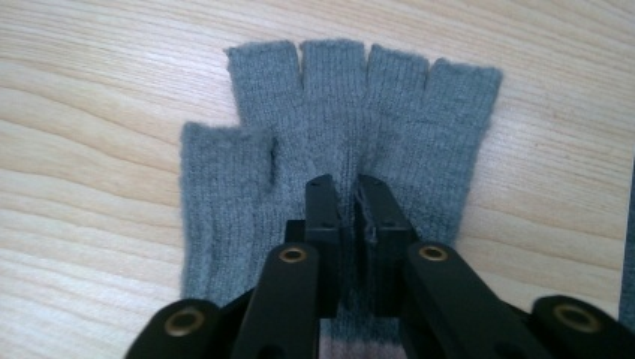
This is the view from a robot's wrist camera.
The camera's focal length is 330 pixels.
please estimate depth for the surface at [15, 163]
Judging by eye, the surface at [15, 163] is 13.0 cm from the camera.

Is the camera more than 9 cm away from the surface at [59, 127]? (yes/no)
yes

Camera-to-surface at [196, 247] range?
The depth of the surface at [196, 247] is 10.0 cm.

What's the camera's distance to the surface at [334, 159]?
Along the camera's viewing axis, the surface at [334, 159] is 10.0 cm out.

